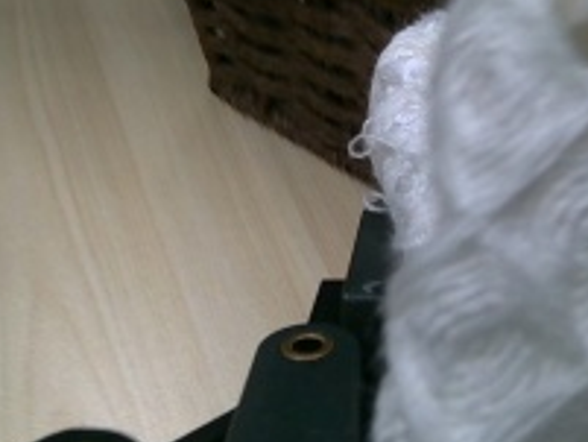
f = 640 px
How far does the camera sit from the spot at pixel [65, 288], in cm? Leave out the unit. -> 20.6
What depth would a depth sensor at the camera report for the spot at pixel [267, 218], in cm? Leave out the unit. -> 20.9
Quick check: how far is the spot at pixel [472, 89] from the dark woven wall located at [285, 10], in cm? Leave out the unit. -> 12.1
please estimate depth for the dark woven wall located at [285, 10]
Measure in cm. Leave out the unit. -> 17.4
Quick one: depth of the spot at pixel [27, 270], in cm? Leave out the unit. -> 21.2
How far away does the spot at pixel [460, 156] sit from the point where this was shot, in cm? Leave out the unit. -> 6.3
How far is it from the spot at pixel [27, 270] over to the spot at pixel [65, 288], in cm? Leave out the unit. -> 1.5
